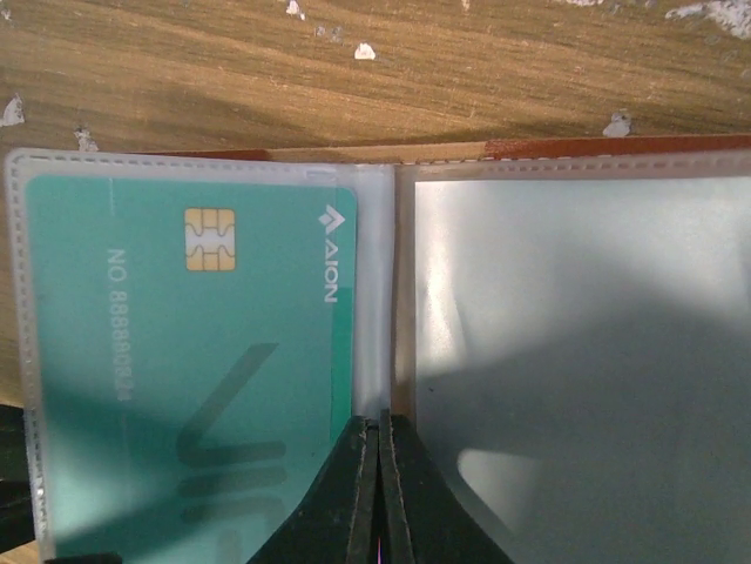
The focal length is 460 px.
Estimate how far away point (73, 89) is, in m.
0.11
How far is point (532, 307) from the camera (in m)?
0.08
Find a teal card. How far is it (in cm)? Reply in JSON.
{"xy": [194, 302], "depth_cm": 8.3}
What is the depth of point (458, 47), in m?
0.09
